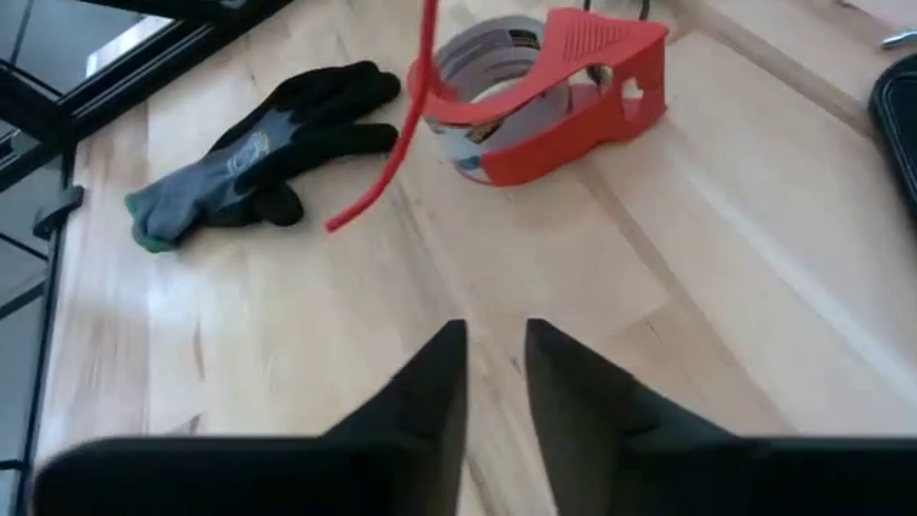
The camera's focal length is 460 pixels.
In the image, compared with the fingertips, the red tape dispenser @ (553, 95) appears higher.
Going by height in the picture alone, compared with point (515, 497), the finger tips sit higher.
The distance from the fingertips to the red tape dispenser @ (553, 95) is 16.1 centimeters.
